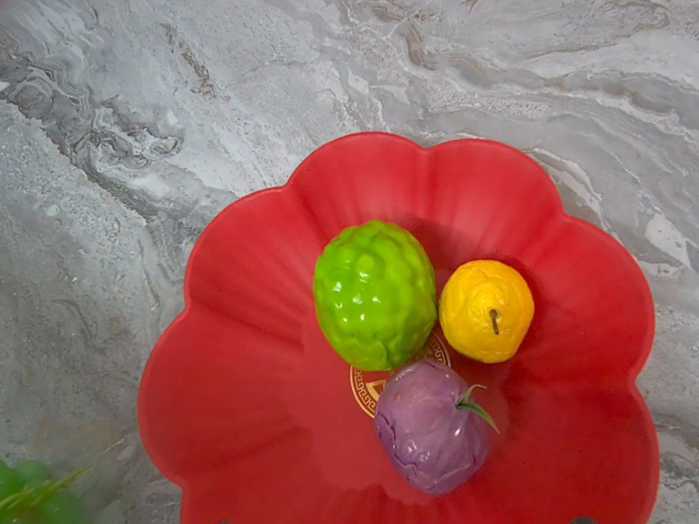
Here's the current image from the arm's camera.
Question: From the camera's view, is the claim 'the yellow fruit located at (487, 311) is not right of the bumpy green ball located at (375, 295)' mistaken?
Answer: Yes.

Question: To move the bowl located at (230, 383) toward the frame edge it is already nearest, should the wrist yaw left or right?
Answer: Right.

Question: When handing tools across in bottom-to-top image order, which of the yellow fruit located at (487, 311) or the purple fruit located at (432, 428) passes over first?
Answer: The purple fruit.

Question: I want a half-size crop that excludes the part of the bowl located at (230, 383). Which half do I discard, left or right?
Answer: Left.

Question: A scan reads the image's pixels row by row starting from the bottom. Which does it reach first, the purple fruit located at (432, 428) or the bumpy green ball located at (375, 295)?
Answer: The purple fruit.

